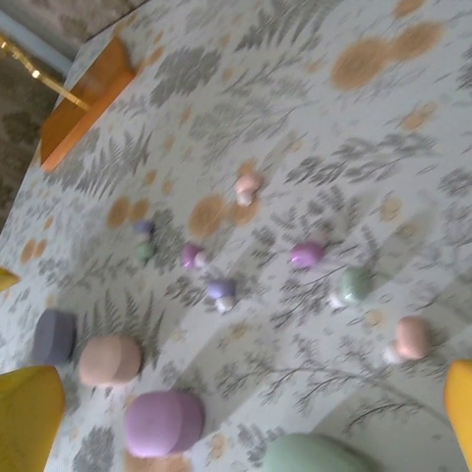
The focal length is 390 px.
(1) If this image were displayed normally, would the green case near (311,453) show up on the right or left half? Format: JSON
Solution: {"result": "right"}
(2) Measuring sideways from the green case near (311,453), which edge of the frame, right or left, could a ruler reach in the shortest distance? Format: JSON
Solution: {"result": "right"}
